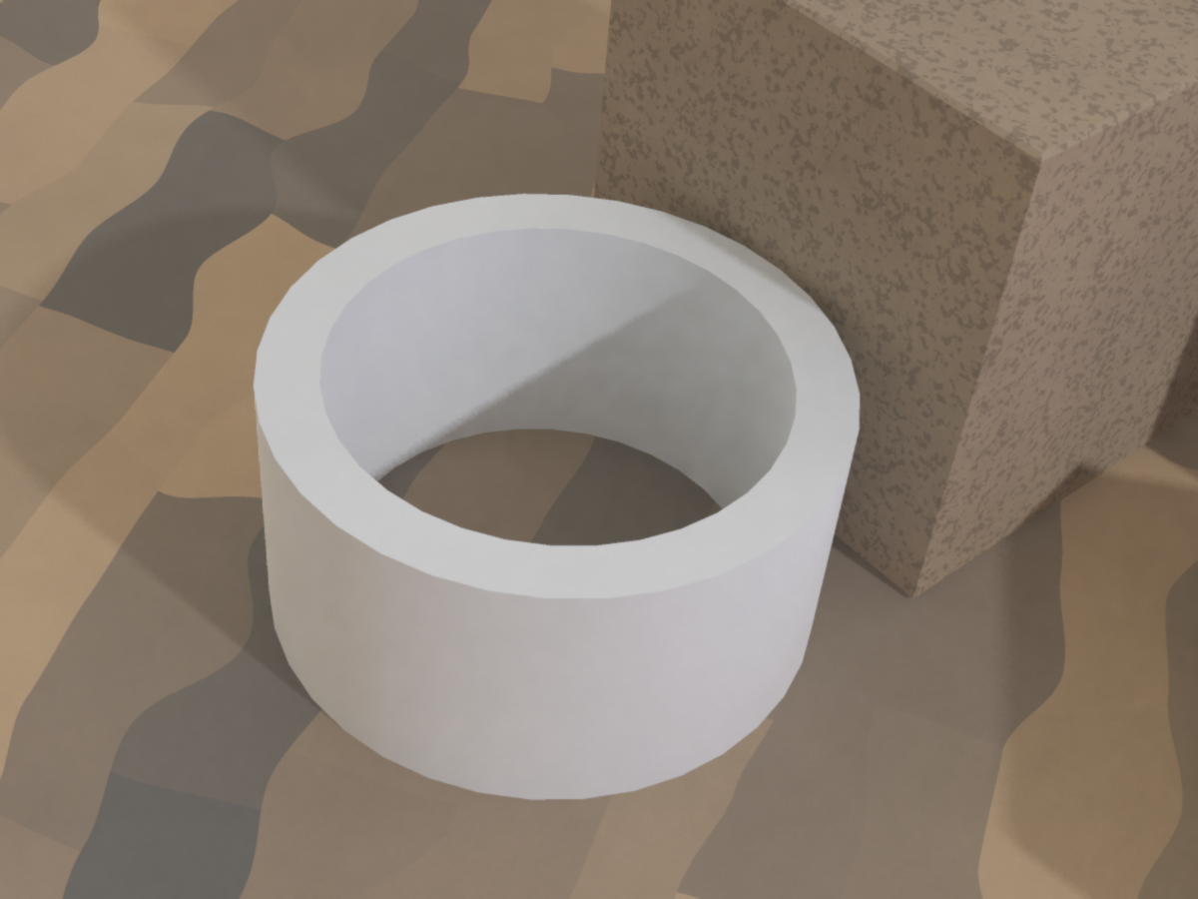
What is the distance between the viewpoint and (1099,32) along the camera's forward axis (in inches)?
11.14

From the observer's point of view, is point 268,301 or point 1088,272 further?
point 268,301

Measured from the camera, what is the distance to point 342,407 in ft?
1.008

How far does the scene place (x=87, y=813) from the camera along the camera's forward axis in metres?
0.277

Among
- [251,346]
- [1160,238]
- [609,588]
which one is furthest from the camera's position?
[251,346]

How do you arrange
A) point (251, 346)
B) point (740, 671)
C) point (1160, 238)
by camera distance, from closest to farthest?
1. point (740, 671)
2. point (1160, 238)
3. point (251, 346)

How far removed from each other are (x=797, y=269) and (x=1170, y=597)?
0.305 feet

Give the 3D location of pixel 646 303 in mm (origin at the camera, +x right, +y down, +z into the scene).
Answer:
(8, -26, 321)

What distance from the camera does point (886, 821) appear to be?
0.287 meters

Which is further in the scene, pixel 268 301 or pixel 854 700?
pixel 268 301

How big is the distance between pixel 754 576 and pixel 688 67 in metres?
0.096

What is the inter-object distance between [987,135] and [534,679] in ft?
0.340

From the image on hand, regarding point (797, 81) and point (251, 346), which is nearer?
point (797, 81)

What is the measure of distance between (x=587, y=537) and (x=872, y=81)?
9.9 cm

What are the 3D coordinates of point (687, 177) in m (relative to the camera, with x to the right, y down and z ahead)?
(0.016, -0.049, 0.322)

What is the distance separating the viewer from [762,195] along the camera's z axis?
308 millimetres

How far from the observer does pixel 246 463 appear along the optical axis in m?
0.335

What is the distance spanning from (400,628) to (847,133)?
0.344 feet

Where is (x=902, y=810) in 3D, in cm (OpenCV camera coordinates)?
(4.9, 5.8, 28.9)

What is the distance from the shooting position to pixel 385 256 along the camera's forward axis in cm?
30.5

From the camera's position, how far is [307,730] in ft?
0.957

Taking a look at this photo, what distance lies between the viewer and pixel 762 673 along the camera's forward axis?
287mm

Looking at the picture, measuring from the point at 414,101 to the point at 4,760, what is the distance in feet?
0.658
